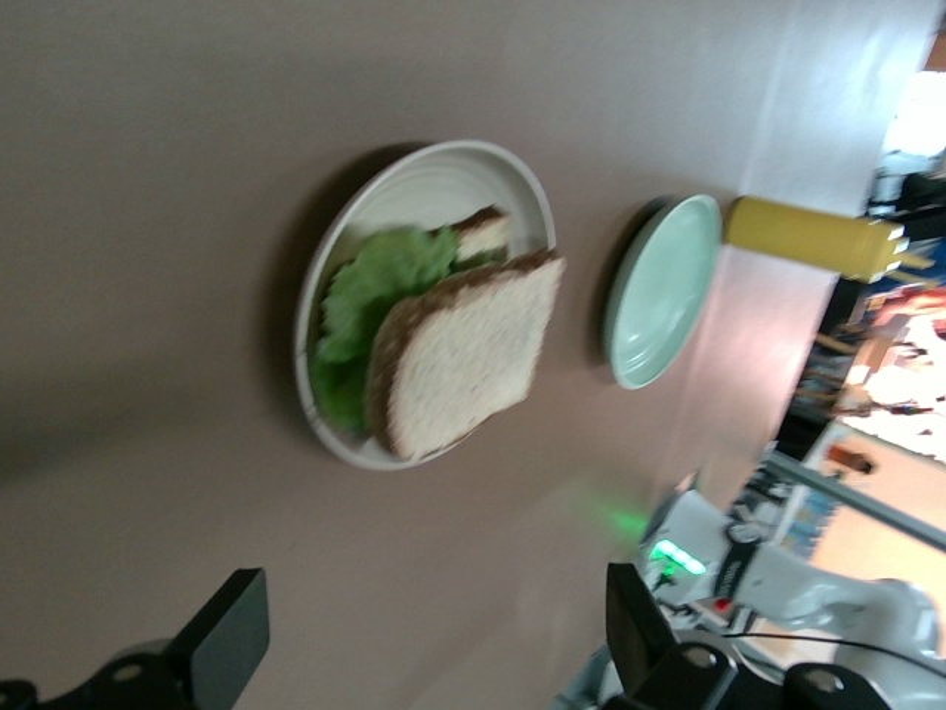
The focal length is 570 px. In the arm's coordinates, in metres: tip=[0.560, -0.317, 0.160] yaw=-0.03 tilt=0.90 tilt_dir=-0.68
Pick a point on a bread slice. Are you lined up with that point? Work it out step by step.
Bread slice: pixel (466, 355)
Where the gripper would land, going straight down: (196, 362)
Gap right in the image: about 0.116 m
Gap up in the image: about -0.027 m
Image right, in the arm's axes = (cos(yaw), sin(yaw)) = (cos(-0.03), sin(-0.03)) = (1.000, -0.030)
Image up, in the arm's axes = (-sin(yaw), cos(yaw)) = (0.030, 1.000)
Move = gap right * image right + gap up * image up = 0.116 * (1.000, -0.030) + (-0.027) * (0.030, 1.000) = (0.115, -0.030) m
Target = tip + move = (0.560, -0.317) + (0.115, -0.030) = (0.675, -0.347) m
Distance to move = sqrt(0.115^2 + (-0.030)^2) = 0.119 m
Lined up (within 0.02 m)? 0.119 >= 0.02, so no
